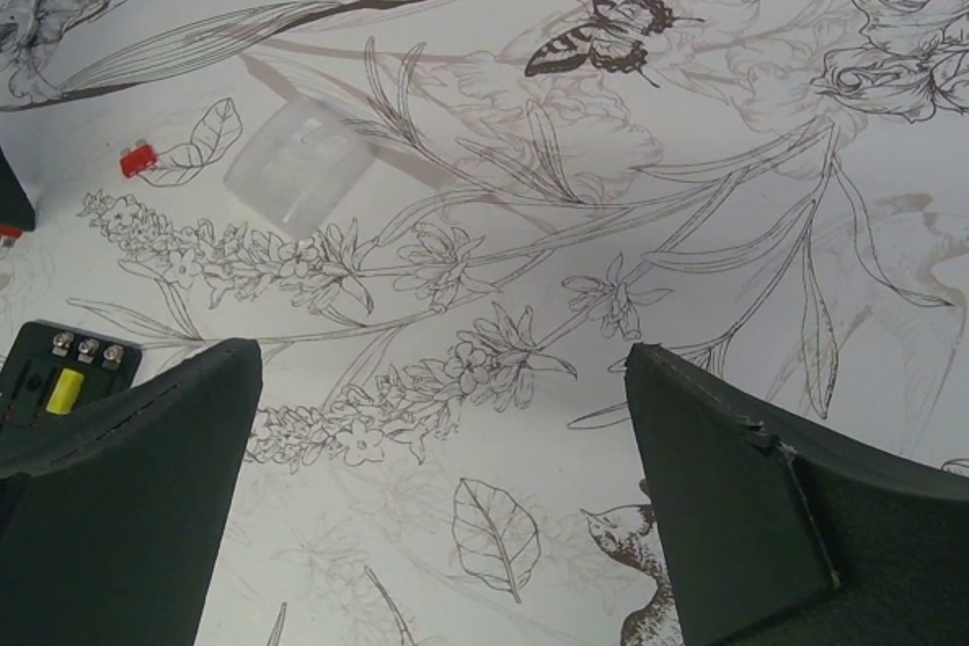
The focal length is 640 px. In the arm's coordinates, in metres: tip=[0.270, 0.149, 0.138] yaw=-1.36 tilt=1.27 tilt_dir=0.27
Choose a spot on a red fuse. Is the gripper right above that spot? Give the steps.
Red fuse: at (141, 160)
Spot straight below the gripper: (493, 440)
Offset right in the picture ≈ -0.191 m
Offset up in the picture ≈ 0.154 m
Picture right, in the arm's axes = (cos(yaw), sin(yaw)) = (cos(-1.36), sin(-1.36)) = (0.209, -0.978)
Picture up, in the arm's axes = (-sin(yaw), cos(yaw)) = (0.978, 0.209)
Move = offset right × picture right + offset up × picture up = -0.191 × (0.209, -0.978) + 0.154 × (0.978, 0.209) = (0.111, 0.219) m
New position = tip + move = (0.270, 0.149) + (0.111, 0.219) = (0.381, 0.368) m
Length of the move = √(0.111² + 0.219²) = 0.246 m
Lined up (within 0.02 m)? 0.246 ≥ 0.02, so no
